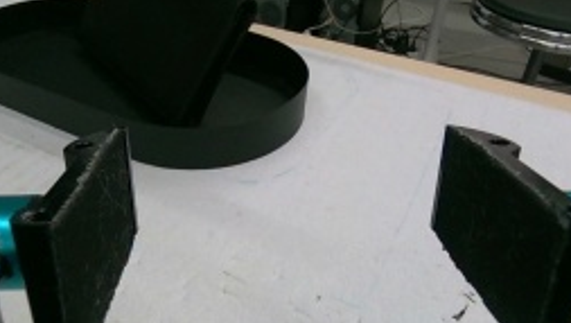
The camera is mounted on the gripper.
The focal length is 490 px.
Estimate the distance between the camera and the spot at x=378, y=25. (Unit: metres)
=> I'd estimate 1.929 meters.
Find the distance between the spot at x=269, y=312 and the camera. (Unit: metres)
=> 0.213 meters, roughly.
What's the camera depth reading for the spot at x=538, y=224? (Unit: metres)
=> It's 0.083 meters away.
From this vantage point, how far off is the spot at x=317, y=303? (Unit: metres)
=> Approximately 0.218 meters.
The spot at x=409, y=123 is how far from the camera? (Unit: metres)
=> I'd say 0.353 meters.
